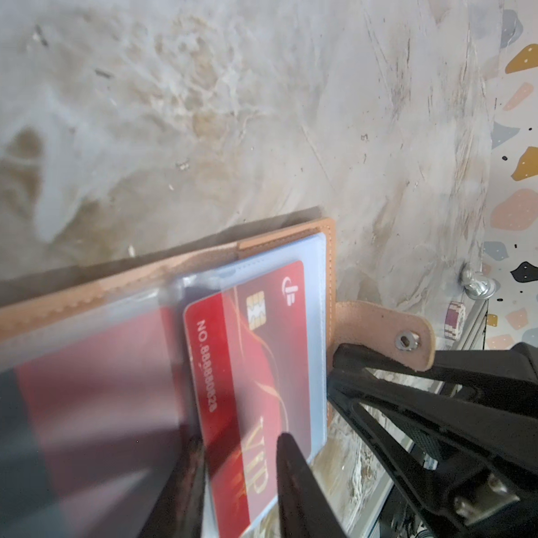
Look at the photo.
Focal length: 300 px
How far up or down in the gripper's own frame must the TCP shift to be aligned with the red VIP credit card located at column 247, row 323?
up: 1.3 inches
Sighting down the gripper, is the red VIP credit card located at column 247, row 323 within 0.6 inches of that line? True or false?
false
